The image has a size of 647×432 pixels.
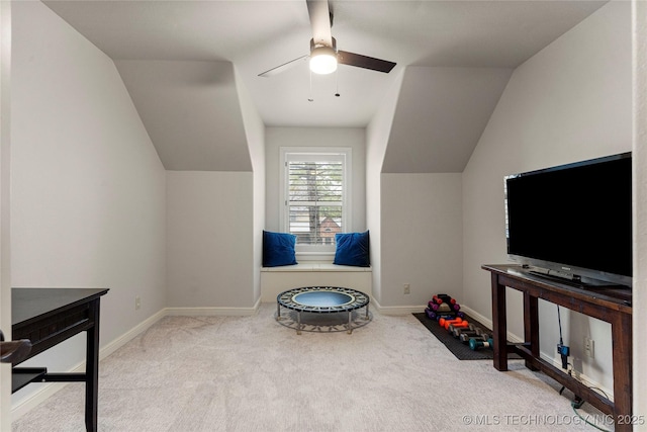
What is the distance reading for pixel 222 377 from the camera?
85.6 inches

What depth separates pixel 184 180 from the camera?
3553mm

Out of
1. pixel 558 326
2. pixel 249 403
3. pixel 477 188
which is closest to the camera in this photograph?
pixel 249 403

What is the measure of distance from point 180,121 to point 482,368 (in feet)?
11.2

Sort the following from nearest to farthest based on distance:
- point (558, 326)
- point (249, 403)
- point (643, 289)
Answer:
1. point (643, 289)
2. point (249, 403)
3. point (558, 326)

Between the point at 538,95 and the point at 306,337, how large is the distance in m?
2.84

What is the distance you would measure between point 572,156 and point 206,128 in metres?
3.14

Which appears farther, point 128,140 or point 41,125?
point 128,140

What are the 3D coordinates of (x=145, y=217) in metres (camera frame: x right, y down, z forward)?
(-1.79, 0.01, 3.10)

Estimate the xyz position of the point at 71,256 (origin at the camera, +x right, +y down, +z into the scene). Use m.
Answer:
(-1.76, 0.28, 2.15)

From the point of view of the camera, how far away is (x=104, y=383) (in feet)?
6.82

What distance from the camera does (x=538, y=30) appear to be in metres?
2.17

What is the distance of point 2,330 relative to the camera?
0.65 metres

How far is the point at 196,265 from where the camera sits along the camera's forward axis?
3555 millimetres

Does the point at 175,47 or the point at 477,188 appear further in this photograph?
the point at 477,188

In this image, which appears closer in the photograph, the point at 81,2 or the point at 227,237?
the point at 81,2

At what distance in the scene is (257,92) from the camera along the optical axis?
330 cm

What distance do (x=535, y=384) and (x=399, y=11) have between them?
2604 millimetres

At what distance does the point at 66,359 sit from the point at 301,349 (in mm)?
1663

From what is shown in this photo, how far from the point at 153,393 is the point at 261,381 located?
0.68 meters

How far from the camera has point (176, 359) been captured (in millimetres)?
2455

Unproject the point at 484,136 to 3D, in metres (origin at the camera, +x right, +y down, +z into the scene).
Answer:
(1.66, -0.82, 3.17)

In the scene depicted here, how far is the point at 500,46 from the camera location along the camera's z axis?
2.37 meters
